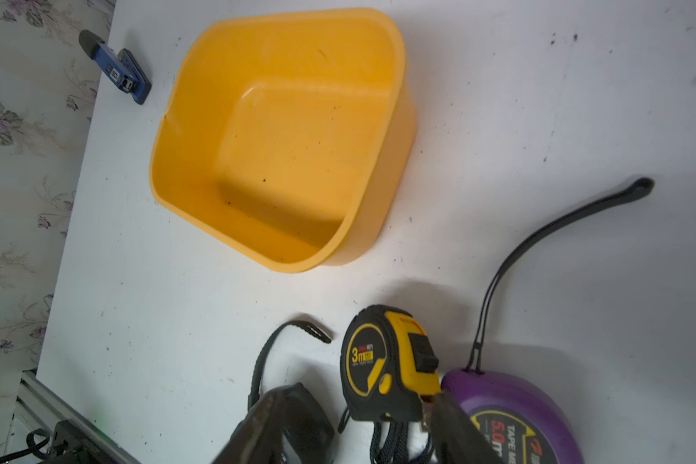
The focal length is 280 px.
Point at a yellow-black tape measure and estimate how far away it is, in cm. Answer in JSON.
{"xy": [389, 362], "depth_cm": 14.6}
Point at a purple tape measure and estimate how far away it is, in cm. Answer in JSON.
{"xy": [513, 412], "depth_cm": 13.4}
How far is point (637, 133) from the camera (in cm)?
15.3
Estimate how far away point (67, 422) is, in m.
0.41
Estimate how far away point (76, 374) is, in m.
0.42
